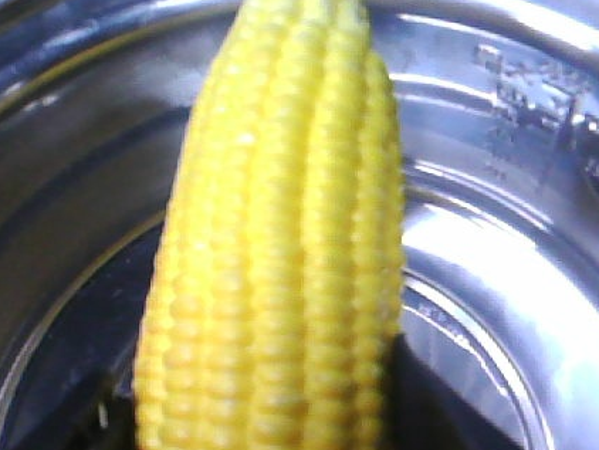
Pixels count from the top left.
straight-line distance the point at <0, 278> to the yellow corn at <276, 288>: 0.111 m
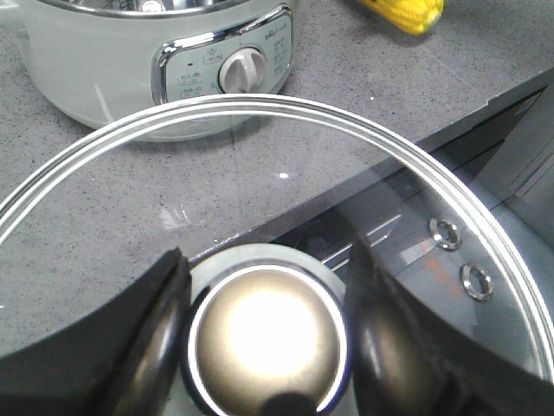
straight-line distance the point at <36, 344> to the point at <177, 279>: 0.036 m
